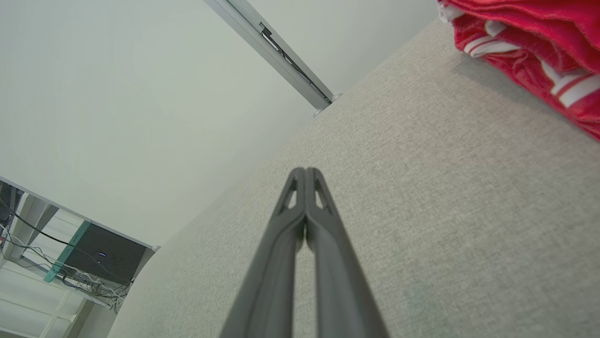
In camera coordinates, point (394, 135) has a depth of 10 in.
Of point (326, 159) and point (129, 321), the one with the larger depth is point (129, 321).
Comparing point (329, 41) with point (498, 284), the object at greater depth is point (329, 41).
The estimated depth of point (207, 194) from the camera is 38 in.
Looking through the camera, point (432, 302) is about 6 in away.
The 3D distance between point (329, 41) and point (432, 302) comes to 23 in.
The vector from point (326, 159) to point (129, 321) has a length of 21 in.
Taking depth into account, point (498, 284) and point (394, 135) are 6 in apart.
